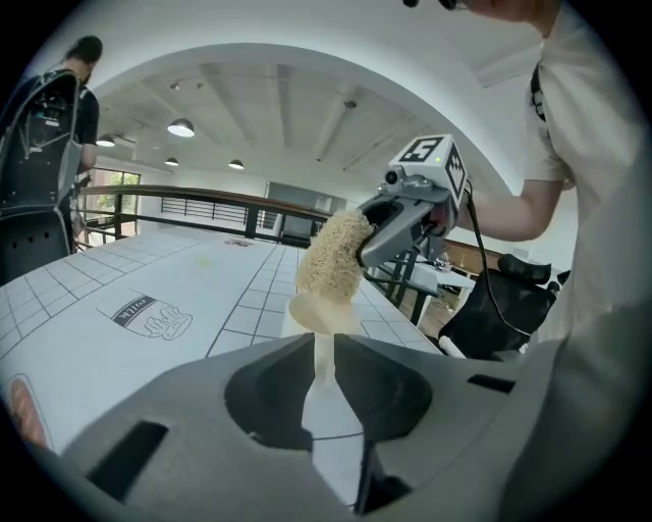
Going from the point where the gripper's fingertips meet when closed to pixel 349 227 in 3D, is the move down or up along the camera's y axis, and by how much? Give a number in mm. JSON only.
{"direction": "up", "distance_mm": 83}

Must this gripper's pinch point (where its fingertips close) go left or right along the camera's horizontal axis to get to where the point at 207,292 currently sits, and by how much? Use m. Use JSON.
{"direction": "left", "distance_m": 0.261}

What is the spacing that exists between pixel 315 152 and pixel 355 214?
665.5 centimetres

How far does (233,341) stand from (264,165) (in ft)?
22.66

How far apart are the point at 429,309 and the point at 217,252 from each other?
3.00 m

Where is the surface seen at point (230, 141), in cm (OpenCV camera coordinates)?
(-373.0, -462.1, 454.6)

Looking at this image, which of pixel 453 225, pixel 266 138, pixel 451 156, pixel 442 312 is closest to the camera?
pixel 451 156

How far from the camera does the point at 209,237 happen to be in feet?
2.13

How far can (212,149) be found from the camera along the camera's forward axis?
4.45 meters

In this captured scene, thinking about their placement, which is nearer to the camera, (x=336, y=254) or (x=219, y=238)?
(x=336, y=254)

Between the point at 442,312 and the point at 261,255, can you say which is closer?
the point at 261,255

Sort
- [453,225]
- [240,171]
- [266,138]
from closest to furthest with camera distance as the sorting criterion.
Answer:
[453,225] → [266,138] → [240,171]

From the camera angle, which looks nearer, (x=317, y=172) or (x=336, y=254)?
(x=336, y=254)

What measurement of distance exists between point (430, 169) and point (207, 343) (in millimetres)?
358

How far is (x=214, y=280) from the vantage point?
0.32 meters

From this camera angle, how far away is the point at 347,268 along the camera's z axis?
0.14 m

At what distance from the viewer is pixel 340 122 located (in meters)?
3.22

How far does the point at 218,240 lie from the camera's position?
64.4 cm

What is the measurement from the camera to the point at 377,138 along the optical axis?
3.43 meters

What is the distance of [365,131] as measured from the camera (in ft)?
10.86

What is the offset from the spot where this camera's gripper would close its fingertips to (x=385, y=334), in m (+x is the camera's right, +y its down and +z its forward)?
(0.113, 0.101, 0.173)

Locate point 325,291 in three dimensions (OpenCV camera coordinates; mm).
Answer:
(-1, 29, 137)

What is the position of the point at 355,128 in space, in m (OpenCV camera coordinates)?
(0.768, -3.483, 3.342)

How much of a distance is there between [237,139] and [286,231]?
173.54 inches

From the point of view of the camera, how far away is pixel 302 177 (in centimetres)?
596.9

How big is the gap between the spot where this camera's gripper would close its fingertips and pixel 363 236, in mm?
90

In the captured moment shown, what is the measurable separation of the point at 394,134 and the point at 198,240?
14.401ft
